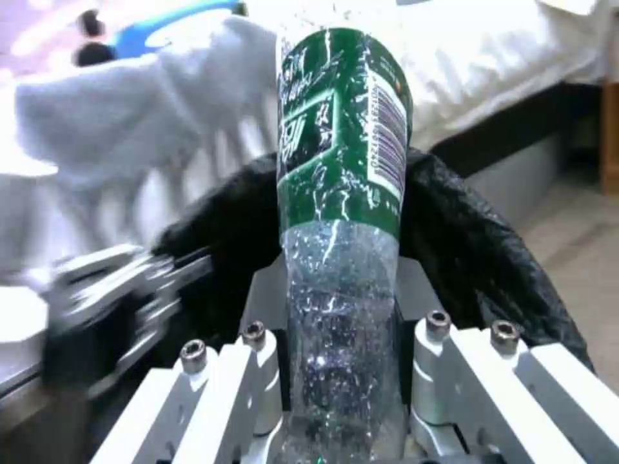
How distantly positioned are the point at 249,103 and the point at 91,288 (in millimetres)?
410

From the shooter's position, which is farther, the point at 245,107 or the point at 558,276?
the point at 558,276

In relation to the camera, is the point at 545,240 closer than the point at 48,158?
No

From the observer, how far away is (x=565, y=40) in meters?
0.872

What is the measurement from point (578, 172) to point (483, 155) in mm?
652

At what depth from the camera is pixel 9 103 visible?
16.58 inches

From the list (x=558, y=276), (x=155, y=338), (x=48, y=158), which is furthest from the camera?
(x=558, y=276)

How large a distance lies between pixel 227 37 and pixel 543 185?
3.648 feet

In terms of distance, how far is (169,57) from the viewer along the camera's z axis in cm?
51.2

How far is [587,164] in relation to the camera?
1282 millimetres

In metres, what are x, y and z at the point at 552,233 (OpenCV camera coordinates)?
(0.712, 0.012, 0.929)

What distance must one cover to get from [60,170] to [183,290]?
0.347 metres

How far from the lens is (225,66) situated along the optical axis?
1.734ft

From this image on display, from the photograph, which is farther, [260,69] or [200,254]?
[260,69]

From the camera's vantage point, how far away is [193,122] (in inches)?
20.06

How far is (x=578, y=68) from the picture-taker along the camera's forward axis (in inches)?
36.30

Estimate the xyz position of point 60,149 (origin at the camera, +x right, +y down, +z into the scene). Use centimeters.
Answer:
(-35.0, -8.3, 44.3)

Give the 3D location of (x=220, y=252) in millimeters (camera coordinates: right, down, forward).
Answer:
(-68, 14, 240)

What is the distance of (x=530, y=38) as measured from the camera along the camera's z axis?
2.728ft

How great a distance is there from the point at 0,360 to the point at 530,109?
119.1cm

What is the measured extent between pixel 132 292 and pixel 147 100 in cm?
38.2

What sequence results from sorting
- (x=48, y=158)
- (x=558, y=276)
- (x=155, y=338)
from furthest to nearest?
(x=558, y=276) > (x=48, y=158) > (x=155, y=338)

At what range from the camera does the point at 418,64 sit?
68.9 cm
